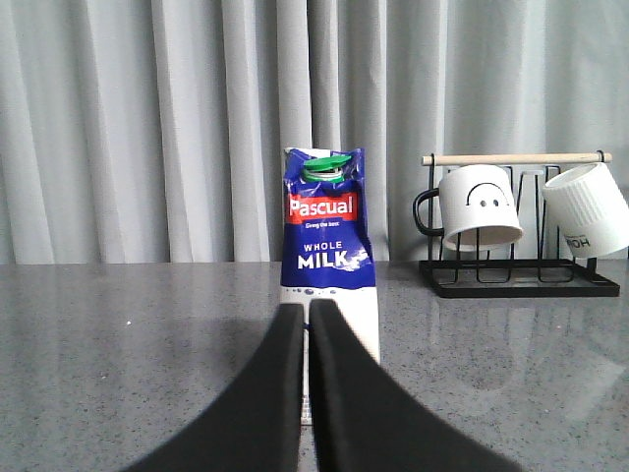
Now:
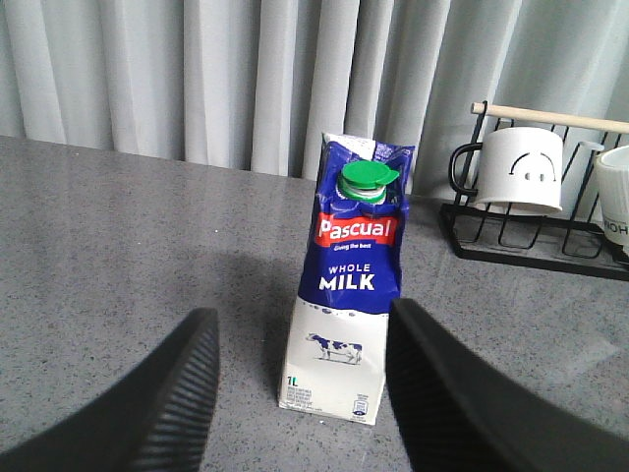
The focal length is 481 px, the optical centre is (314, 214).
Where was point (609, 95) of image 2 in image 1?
[543, 145]
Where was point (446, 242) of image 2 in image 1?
[429, 288]
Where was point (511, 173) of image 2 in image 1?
[468, 204]
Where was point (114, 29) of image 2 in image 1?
[100, 150]
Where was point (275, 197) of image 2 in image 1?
[260, 276]
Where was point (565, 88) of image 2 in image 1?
[502, 142]
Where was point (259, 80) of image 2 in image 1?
[233, 176]
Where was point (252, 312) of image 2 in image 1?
[245, 357]
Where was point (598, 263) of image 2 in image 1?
[574, 284]
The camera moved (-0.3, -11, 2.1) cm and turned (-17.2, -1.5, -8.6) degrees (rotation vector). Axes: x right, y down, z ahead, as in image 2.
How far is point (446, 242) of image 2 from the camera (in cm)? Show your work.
In image 1: (429, 288)
Lens distortion: small
With the camera's turn undone = (429, 288) rotated by (17.2, 1.5, 8.6) degrees = (440, 161)
Shift in y = 161 - 242 = -81 px
Pixels from centre = 161 - 214 = -53 px
Depth = (focal length * move down - pixels from centre * move ahead) / shift = (481 * (-11) - (-53) * 2.1) / (-81) = (-5291 - (-111.3)) / (-81) = -5179.7 / (-81) = 63.9 cm
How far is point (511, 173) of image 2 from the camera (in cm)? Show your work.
In image 1: (468, 204)
Lens distortion: small
With the camera's turn undone = (468, 204) rotated by (17.2, 1.5, 8.6) degrees = (500, 80)
Shift in y = 80 - 173 = -93 px
Pixels from centre = 80 - 214 = -134 px
Depth = (focal length * move down - pixels from centre * move ahead) / shift = (481 * (-11) - (-134) * 2.1) / (-93) = (-5291 - (-281.4)) / (-93) = -5009.6 / (-93) = 53.9 cm
